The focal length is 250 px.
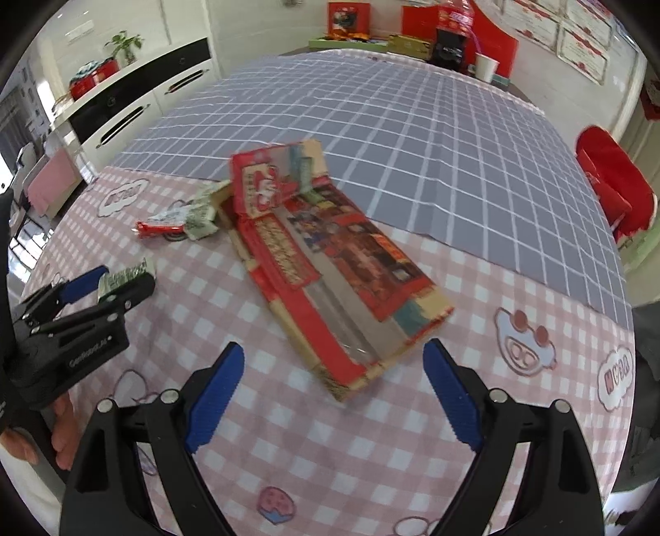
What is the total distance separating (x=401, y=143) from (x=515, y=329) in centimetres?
22.7

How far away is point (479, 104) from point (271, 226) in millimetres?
493

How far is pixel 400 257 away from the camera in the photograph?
155 mm

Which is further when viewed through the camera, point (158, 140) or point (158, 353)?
point (158, 140)

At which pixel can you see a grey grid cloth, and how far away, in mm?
[392, 124], 280 mm

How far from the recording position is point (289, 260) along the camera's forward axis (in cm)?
16.2

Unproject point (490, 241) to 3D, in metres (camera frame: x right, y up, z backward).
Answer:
(0.134, 0.029, -0.185)

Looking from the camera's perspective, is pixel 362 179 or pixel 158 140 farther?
pixel 158 140

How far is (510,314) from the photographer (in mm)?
153

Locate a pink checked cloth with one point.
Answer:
(289, 433)

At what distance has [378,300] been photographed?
143mm

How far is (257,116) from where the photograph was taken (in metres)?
0.301

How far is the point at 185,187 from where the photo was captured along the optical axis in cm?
22.6

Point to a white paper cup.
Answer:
(486, 68)

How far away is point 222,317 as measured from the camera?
6.18 inches

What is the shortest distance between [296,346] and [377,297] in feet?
0.182

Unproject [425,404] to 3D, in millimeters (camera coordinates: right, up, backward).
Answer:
(54, -75, -128)

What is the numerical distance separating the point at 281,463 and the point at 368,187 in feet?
0.719

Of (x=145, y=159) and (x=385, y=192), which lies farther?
(x=145, y=159)

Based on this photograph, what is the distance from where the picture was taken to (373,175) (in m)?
0.224

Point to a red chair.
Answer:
(611, 182)
